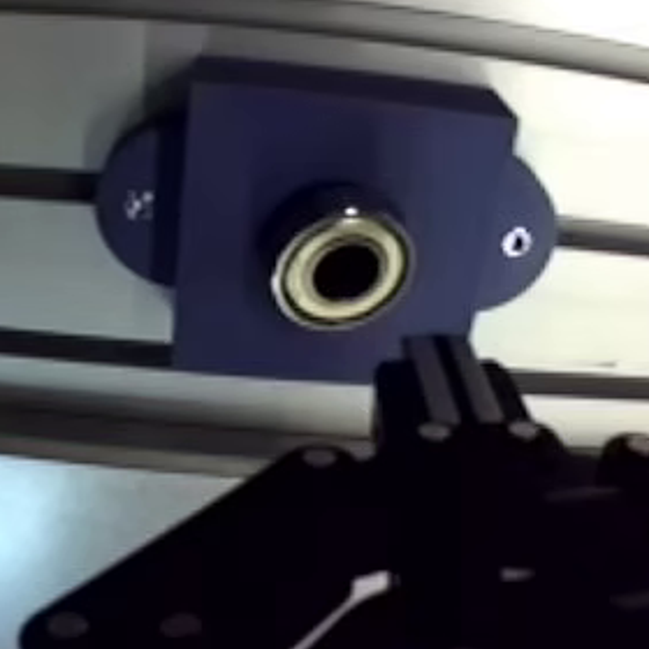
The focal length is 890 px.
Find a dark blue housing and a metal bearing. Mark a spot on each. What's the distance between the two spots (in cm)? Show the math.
Dark blue housing: pixel (251, 142), depth ≈ 19.7 cm
Metal bearing: pixel (341, 270), depth ≈ 20.7 cm
Offset across the image ≈ 3.5 cm
Depth offset = 20.7 - 19.7 = 1.0 cm
Distance = sqrt(offset across the image^2 + depth offset^2) = sqrt(3.5^2 + 1.0^2) = 3.6 cm
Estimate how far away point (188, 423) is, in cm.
26.3
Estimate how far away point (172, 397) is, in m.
0.259
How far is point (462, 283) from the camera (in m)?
0.214
